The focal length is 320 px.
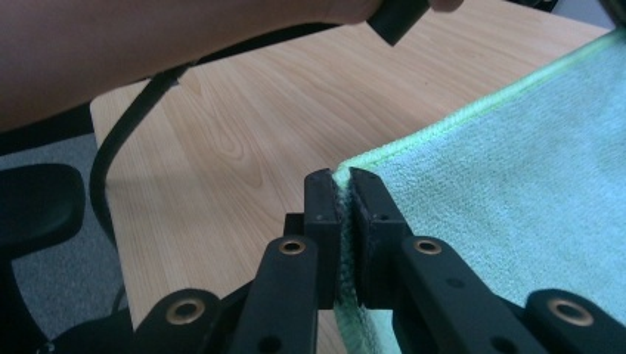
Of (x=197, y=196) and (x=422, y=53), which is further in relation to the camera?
(x=422, y=53)

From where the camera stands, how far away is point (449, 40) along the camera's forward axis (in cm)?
40.5

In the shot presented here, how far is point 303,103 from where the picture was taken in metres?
0.313

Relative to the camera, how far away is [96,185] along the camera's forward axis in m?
0.238

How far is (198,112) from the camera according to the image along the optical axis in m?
0.308

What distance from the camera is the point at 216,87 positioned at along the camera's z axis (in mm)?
342

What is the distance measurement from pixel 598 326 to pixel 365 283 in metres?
0.043

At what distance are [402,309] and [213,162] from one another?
0.214 metres

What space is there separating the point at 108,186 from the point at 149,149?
46 millimetres

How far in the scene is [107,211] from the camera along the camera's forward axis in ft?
0.761

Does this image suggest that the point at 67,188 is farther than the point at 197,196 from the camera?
Yes

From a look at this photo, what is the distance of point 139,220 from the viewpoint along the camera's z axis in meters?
0.218

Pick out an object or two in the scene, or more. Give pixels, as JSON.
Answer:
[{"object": "forearm", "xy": [148, 50]}, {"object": "cloth", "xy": [501, 177]}]

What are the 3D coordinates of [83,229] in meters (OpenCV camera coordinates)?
(-0.727, 0.168, 1.012)

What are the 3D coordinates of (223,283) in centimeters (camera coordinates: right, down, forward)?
(-5.1, 6.1, 18.3)

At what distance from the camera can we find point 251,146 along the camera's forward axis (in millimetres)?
269

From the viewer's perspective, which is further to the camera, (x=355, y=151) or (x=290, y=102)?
(x=290, y=102)

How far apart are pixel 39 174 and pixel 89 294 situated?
76.2 cm
